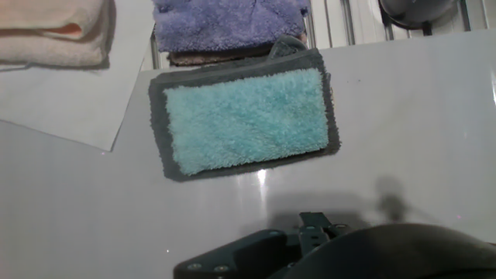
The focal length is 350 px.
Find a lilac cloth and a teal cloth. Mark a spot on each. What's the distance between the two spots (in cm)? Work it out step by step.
Lilac cloth: at (202, 25), depth ≈ 35.3 cm
Teal cloth: at (249, 120), depth ≈ 32.7 cm
Gap in the image plane ≈ 10.7 cm
Depth gap = 35.3 − 32.7 = 2.6 cm
Distance = √(gap in the image plane² + depth gap²) = √(10.7² + 2.6²) = 11.0 cm
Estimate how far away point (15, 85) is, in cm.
41.4
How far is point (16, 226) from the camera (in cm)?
39.9
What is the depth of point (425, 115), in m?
0.398
